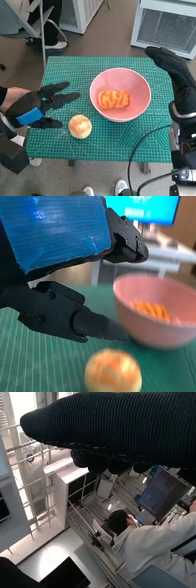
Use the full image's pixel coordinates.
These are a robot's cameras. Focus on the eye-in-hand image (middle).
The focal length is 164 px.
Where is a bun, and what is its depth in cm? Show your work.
Pixel: (113, 372)
Opposite edges: (84, 372), (140, 372)
Span in pixels = 140 − 84 = 56 px
Real span ≈ 7.3 cm
Distance = focal length × real span ÷ span in pixels = 164 × 7.3 ÷ 56 = 21.4 cm
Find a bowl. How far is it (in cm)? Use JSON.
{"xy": [165, 329], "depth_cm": 24.5}
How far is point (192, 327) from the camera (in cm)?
23.9
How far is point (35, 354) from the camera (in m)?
0.258
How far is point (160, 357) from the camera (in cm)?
30.2
